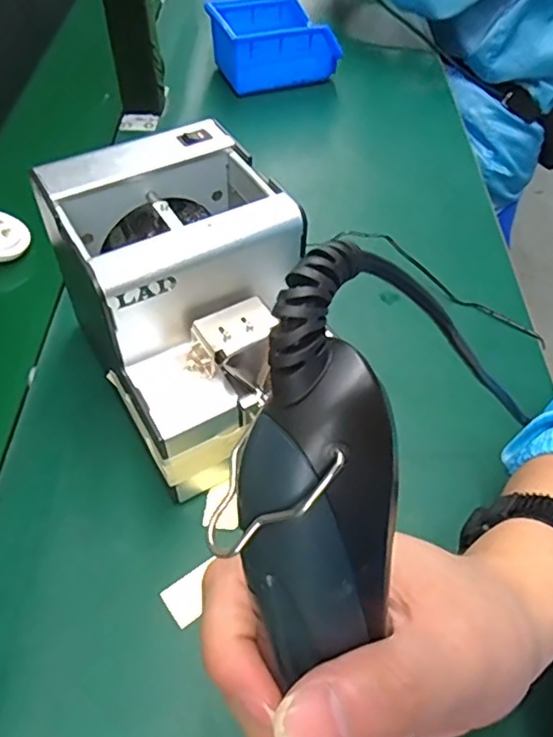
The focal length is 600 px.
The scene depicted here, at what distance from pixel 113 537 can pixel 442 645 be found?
0.25 meters

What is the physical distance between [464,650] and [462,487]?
245 mm

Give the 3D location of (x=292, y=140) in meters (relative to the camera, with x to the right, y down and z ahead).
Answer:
(0.018, -0.252, 0.658)

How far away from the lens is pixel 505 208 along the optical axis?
3.470ft

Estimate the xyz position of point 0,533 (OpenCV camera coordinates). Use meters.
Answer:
(-0.168, 0.100, 0.369)

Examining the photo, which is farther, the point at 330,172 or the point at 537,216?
the point at 537,216

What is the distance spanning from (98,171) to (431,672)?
0.32m

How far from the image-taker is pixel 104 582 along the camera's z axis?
1.152 feet

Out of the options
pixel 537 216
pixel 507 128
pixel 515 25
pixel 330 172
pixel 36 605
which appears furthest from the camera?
pixel 537 216

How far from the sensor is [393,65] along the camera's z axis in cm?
77.7

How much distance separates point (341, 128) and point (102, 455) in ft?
1.57

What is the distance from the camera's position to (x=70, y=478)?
38.9cm

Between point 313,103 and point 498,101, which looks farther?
point 498,101

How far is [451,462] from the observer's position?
1.346 feet

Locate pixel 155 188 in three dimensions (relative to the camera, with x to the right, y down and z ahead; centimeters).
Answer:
(-7.8, -11.5, 38.2)

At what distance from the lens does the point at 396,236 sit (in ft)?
1.78

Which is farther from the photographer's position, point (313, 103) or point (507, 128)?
point (507, 128)

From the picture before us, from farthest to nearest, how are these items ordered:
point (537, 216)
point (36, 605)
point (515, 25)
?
point (537, 216) → point (515, 25) → point (36, 605)

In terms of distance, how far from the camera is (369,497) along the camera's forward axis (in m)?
0.15

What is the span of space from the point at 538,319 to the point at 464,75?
719 millimetres

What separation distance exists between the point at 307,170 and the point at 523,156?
0.53m

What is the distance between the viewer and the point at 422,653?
156mm

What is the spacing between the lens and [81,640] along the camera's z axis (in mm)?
331
